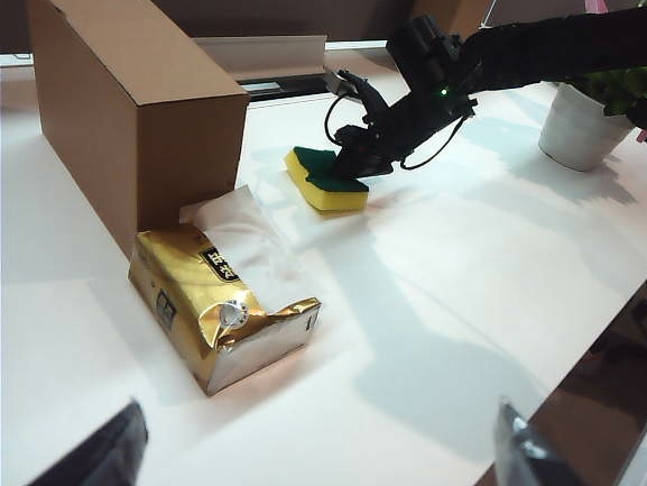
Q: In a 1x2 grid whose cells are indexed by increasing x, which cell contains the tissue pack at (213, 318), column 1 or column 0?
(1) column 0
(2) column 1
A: 1
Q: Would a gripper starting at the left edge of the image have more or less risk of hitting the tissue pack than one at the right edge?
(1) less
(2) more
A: 2
